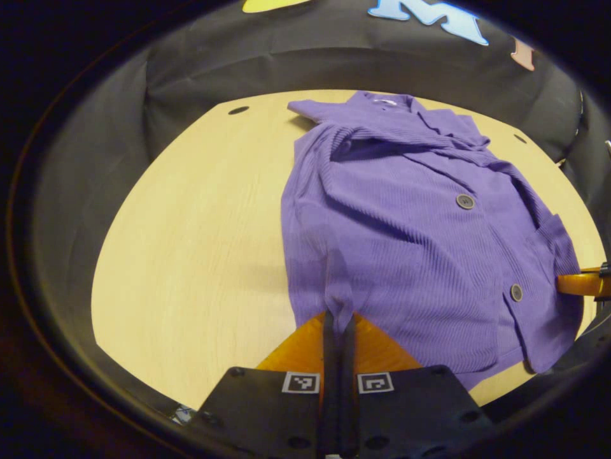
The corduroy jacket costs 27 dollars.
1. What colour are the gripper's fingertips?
Orange and black
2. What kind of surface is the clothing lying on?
A light wooden table
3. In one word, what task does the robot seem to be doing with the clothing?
Folding
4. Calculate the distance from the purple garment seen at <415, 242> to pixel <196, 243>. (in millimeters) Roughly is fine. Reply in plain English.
Straight-line distance, the purple garment seen at <415, 242> to pixel <196, 243>: 236 mm.
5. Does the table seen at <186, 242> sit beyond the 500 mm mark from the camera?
No.
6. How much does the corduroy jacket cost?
27 dollars
